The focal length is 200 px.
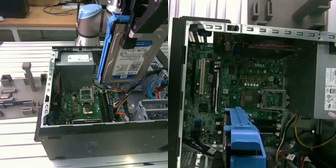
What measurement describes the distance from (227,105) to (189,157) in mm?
147

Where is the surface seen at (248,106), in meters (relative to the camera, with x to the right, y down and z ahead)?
(-0.009, 0.057, 0.485)

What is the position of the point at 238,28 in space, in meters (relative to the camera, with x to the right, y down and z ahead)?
(-0.022, -0.093, 0.328)

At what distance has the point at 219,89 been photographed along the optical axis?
0.472 metres

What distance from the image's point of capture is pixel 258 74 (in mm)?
494

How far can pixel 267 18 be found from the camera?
50.6 centimetres

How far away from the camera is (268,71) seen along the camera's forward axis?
1.638 ft

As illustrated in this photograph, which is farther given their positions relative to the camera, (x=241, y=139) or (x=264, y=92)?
(x=264, y=92)

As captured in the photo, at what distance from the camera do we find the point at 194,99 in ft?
1.501

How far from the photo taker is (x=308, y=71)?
400 millimetres

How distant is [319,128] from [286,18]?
302 millimetres

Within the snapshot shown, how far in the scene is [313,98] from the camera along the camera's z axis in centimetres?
37.4

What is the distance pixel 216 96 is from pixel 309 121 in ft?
0.873

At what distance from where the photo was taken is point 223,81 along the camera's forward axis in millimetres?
476

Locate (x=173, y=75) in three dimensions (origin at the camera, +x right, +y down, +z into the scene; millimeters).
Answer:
(-127, -13, 302)

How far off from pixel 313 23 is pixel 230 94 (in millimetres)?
289

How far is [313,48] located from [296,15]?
6.43 inches

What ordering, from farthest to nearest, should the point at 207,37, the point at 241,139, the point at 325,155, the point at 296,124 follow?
1. the point at 296,124
2. the point at 325,155
3. the point at 207,37
4. the point at 241,139

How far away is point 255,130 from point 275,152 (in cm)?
39.7

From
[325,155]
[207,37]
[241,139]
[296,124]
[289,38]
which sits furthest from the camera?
[296,124]

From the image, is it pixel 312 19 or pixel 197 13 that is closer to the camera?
pixel 197 13

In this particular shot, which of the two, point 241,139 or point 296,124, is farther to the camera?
point 296,124

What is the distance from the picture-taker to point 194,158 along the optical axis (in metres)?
0.406
